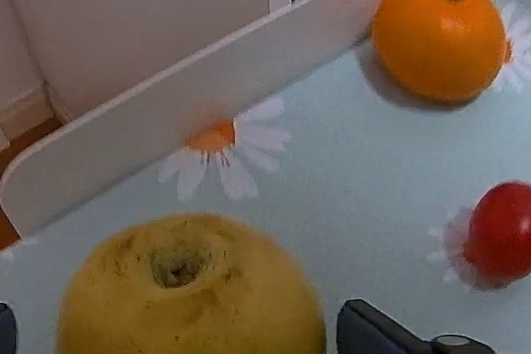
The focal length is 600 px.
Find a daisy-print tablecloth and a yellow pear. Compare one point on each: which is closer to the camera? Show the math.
Daisy-print tablecloth: pixel (346, 175), depth ≈ 22.2 cm
Yellow pear: pixel (190, 342), depth ≈ 12.7 cm
Compare the depths: 12.7 < 22.2
Closer: yellow pear
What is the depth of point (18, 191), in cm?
20.7
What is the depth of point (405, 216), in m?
0.208
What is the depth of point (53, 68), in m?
1.092
